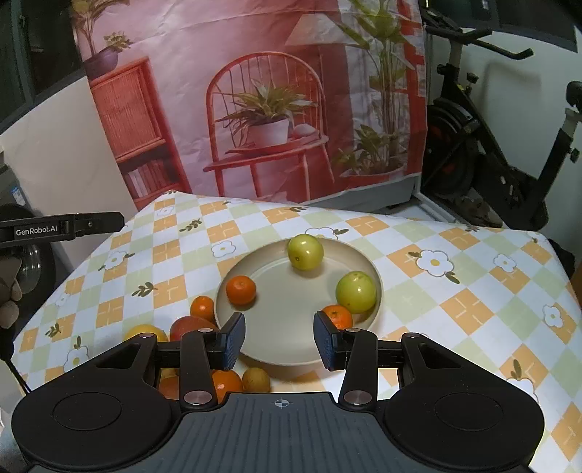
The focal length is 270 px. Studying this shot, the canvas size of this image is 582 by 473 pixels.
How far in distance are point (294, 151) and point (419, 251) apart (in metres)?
0.695

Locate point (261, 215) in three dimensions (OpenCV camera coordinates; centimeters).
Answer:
(-3.1, -7.2, 50.3)

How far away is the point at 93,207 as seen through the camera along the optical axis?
1069 mm

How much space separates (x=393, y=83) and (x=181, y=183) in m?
0.900

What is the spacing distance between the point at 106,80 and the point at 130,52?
0.115 meters

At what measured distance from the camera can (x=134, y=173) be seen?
78.9 cm

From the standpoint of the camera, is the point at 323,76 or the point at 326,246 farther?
the point at 323,76

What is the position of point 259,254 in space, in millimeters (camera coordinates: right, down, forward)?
(-26, 1, 378)

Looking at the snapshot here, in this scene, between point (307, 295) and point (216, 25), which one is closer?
point (307, 295)

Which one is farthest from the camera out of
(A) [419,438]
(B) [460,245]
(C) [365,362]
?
(B) [460,245]

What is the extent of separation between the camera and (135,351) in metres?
0.079

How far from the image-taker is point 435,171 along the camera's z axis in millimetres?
1122

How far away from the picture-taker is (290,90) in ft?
2.593

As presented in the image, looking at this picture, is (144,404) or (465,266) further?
(465,266)

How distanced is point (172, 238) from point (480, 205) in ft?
4.500

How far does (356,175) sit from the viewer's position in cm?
106.5

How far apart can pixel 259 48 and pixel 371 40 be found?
43.2cm

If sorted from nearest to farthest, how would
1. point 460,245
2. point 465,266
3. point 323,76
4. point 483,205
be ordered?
point 465,266
point 460,245
point 323,76
point 483,205

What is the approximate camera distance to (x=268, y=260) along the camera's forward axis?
379 millimetres

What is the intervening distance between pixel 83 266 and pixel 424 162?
1.449m

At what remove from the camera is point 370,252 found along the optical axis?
1.233 ft

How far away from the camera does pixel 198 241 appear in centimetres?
47.1

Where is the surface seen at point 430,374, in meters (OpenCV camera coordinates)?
(0.040, 0.032, 0.059)
